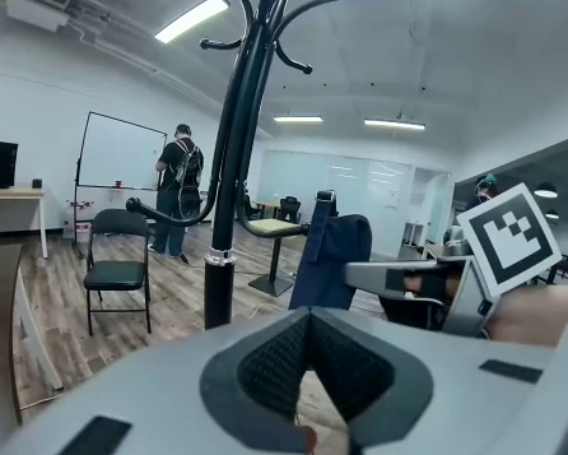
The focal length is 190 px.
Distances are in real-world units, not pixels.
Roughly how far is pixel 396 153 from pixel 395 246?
2.13m

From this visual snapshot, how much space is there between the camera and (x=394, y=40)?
1.74 meters

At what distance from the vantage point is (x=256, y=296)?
6.587 feet

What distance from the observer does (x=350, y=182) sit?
414.2cm

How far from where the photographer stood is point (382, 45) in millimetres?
1919

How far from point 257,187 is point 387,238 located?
3.60 m

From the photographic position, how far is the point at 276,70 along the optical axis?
3.20 m

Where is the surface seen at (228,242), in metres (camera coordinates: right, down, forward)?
(-0.088, 0.025, 0.303)

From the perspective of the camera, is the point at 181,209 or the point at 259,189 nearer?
the point at 181,209

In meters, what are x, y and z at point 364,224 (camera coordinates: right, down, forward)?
(0.094, -0.002, 0.212)

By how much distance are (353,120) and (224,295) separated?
4.96m

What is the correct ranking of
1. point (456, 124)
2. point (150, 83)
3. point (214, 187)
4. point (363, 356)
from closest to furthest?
point (363, 356)
point (214, 187)
point (150, 83)
point (456, 124)

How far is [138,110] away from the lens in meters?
2.48

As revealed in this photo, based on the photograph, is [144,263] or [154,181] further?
[154,181]

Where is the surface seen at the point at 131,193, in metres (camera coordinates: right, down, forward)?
(-2.319, -0.474, 2.525)

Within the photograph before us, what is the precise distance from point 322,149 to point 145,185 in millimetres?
3829

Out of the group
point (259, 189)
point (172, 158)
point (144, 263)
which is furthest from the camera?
point (259, 189)

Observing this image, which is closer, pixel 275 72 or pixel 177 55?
pixel 177 55

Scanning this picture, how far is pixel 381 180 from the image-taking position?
386.1cm

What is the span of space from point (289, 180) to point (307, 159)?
27.17 inches

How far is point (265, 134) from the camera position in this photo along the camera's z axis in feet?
16.33

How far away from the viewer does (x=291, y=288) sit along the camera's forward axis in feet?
7.49

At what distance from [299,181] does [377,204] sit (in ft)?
6.41
